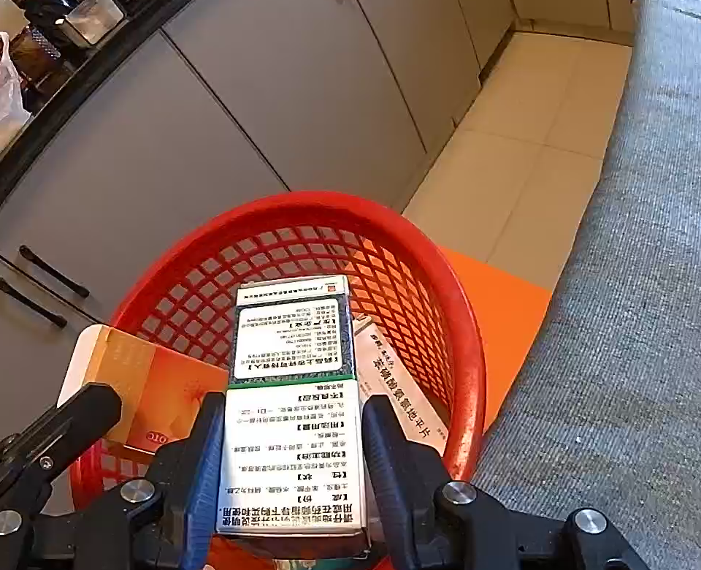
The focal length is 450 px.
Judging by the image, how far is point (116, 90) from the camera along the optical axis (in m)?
0.508

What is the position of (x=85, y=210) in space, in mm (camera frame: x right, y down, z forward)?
(-362, -105, 536)

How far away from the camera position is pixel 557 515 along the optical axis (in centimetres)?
10.8

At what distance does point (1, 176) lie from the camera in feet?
1.390

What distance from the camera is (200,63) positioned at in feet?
1.937

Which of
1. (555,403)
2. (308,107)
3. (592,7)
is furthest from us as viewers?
(592,7)

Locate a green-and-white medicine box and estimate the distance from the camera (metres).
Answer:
[293,406], 0.107 metres

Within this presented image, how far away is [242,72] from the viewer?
65.2cm

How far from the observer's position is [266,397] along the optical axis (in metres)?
0.109

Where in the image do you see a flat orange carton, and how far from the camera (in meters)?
(148, 383), 0.164 meters

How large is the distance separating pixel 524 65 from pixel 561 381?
57.64 inches

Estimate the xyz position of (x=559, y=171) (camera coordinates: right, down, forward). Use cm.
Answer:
(54.2, -28.6, 103.6)

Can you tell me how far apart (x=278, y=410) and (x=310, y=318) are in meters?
0.029

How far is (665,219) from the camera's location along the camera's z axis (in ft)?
0.454

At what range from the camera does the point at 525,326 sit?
1.080 feet

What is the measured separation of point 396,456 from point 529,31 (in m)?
1.722

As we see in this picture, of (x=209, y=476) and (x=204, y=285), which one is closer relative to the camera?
(x=209, y=476)

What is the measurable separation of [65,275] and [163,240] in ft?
0.550

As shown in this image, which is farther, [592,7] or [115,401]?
[592,7]

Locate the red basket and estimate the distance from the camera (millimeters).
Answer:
(461, 361), 140 millimeters
